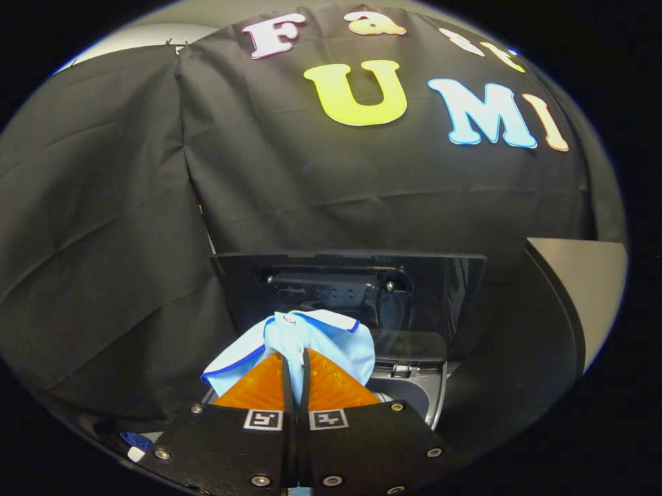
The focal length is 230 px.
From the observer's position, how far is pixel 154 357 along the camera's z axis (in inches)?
19.26

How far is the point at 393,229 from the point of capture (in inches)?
29.25

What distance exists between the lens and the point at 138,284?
48.0 cm

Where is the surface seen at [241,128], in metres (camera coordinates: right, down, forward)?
(-0.278, -0.462, 0.607)

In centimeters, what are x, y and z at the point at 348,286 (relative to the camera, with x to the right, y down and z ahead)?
(2.0, 4.7, 24.3)

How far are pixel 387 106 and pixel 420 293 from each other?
679 millimetres

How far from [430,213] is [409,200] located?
8.6cm

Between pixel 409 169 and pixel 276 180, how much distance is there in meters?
0.432

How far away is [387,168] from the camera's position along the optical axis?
2.182 ft

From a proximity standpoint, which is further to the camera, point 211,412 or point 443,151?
point 443,151

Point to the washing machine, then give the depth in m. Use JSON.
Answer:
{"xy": [429, 399], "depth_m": 0.222}

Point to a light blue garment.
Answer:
(295, 341)

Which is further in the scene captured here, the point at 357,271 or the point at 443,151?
the point at 443,151

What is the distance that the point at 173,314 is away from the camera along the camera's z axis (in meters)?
0.576

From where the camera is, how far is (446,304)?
22.9cm

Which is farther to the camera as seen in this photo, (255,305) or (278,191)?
(278,191)

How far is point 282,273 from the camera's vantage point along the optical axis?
0.270m

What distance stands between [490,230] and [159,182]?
1117mm

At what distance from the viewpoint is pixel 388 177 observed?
0.676 m
